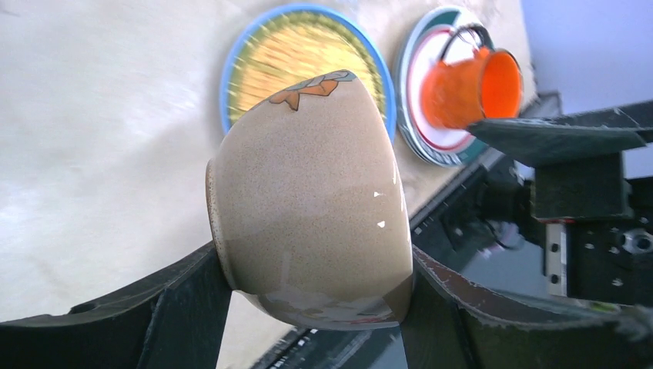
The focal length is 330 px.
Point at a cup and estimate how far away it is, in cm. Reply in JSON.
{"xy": [306, 203], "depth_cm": 9.7}
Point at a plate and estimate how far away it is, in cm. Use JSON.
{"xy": [303, 42], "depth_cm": 31.7}
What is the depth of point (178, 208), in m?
0.294
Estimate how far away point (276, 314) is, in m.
0.111
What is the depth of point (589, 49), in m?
0.570
